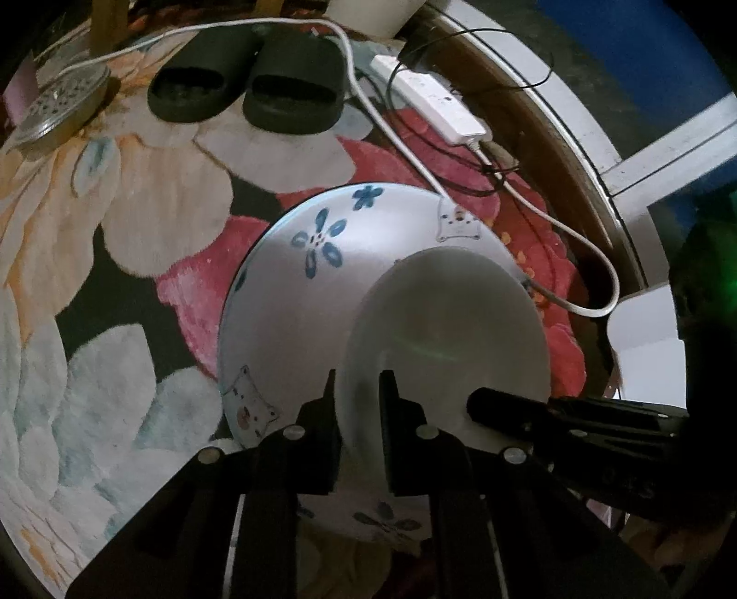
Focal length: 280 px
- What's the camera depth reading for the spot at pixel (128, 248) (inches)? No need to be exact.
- 5 inches.
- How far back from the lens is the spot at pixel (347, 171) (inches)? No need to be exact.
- 9 inches.
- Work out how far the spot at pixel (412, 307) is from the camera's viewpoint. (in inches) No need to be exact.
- 5 inches.
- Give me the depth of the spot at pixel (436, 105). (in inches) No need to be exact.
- 11 inches.
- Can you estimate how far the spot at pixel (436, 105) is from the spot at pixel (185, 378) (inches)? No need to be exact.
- 15 inches.
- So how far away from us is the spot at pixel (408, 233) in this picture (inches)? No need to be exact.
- 6 inches.
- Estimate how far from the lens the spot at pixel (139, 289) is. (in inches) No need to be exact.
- 5 inches.
